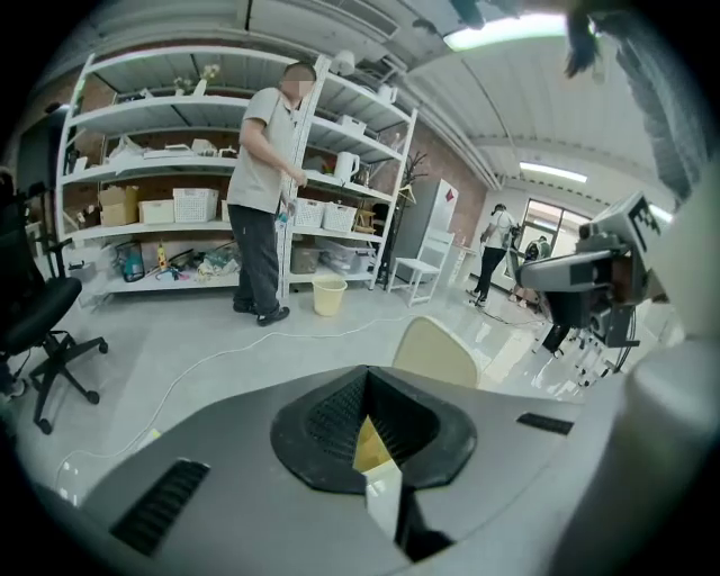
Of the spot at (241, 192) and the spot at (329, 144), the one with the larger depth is the spot at (329, 144).
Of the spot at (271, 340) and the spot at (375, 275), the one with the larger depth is the spot at (375, 275).
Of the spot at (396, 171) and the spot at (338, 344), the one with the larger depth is the spot at (396, 171).
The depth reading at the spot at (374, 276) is 1.91 metres.
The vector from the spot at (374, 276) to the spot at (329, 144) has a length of 1.47 metres.
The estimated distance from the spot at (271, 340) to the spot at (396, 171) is 2.57 metres.
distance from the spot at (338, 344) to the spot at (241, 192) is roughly 1.01 metres
